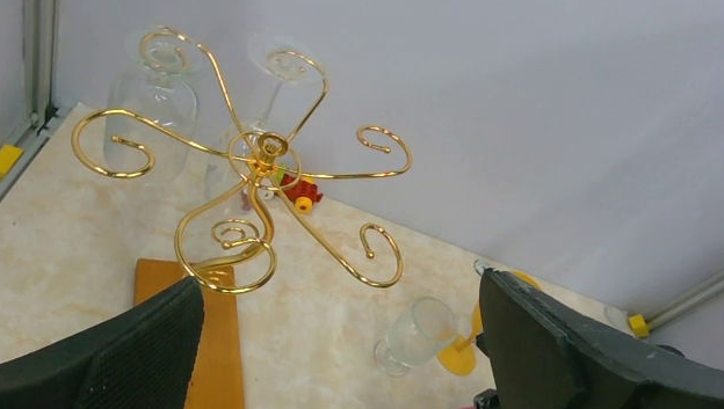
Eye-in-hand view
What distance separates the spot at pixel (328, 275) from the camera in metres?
0.749
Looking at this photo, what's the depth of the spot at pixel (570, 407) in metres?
0.092
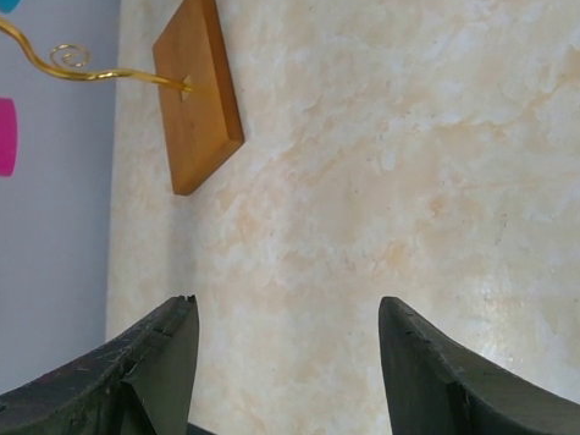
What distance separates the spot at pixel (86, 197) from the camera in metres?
0.838
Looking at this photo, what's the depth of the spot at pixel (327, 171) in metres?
0.435
